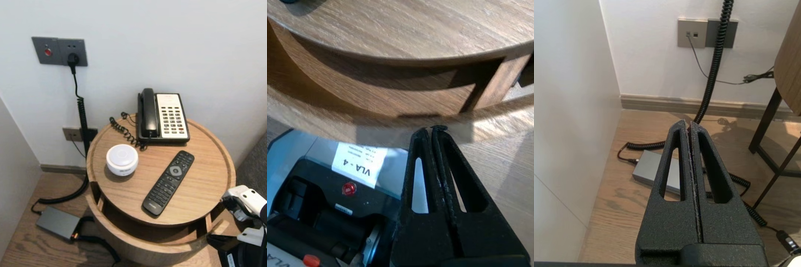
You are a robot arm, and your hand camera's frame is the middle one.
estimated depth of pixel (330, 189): 20.0 inches
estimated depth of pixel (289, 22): 5.8 inches
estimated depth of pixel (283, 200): 21.8 inches
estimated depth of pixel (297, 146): 20.5 inches
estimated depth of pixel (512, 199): 26.8 inches
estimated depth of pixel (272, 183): 21.2 inches
